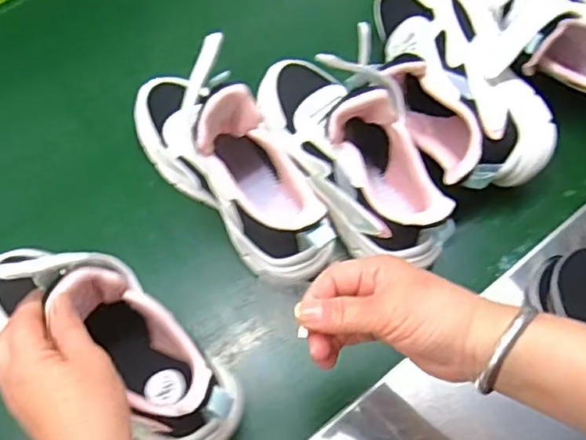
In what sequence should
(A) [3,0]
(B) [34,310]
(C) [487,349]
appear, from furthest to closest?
(A) [3,0], (B) [34,310], (C) [487,349]

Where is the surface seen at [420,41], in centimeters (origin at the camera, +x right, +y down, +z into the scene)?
(11.4, -15.9, 53.3)

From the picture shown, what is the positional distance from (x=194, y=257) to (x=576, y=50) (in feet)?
1.420

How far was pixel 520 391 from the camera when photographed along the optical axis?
0.317 meters

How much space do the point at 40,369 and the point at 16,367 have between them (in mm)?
15

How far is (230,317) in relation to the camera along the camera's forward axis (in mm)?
521

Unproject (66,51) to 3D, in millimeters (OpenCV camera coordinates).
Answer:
(-237, -176, 614)

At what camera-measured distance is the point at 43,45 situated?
614 mm

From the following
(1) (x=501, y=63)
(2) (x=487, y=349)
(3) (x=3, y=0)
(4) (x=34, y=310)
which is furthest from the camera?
(3) (x=3, y=0)

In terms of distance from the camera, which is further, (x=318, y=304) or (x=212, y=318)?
(x=212, y=318)

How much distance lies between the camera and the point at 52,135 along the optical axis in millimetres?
583

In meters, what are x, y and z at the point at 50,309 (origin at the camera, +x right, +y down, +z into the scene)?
(-0.151, 0.056, 0.364)

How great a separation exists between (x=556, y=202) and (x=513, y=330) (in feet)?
0.950

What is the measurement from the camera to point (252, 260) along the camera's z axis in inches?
20.12

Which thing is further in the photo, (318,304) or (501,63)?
(501,63)

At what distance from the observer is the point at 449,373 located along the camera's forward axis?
33.1cm

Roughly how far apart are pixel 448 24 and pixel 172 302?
1.146 feet

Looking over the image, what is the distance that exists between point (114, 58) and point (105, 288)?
0.312m

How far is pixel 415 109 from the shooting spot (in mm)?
558

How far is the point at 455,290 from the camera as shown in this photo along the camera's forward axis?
0.325 m

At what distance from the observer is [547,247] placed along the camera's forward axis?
513mm

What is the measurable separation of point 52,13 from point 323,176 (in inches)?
14.02
